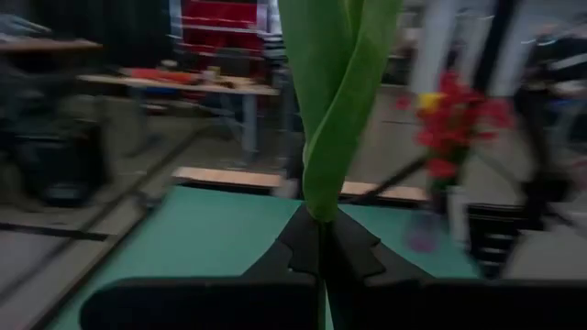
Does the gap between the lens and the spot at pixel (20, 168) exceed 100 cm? yes
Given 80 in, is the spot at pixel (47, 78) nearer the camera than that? no
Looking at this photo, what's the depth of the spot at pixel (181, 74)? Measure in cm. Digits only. 311.9
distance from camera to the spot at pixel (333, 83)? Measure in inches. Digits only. 2.9
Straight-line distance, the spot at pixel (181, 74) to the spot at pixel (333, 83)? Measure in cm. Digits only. 341.7
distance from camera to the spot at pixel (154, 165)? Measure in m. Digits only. 3.068
